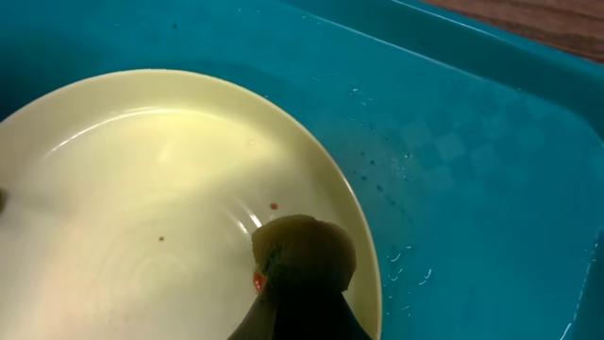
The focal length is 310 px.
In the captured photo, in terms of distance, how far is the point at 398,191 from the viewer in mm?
143

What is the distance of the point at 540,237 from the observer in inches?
5.54

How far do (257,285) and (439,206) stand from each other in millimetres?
91

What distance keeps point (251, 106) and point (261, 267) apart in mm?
71

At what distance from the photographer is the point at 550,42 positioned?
153mm

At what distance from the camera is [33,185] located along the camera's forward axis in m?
0.138

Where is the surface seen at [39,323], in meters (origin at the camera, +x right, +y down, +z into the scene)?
(-0.114, 0.068, 0.133)

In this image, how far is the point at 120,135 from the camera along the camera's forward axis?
5.59 inches

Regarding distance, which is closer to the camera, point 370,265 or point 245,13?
point 370,265

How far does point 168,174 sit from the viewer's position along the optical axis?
14.0cm

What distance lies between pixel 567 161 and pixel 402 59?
92 mm

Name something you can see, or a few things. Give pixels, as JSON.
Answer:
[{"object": "olive-green sponge", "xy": [304, 247]}]

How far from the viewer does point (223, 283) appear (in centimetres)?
13.4

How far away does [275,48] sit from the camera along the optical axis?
0.151m

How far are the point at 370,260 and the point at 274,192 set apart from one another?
5.0cm

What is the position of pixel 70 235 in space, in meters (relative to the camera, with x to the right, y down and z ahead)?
(-0.104, 0.030, 0.137)

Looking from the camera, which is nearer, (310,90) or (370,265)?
(370,265)
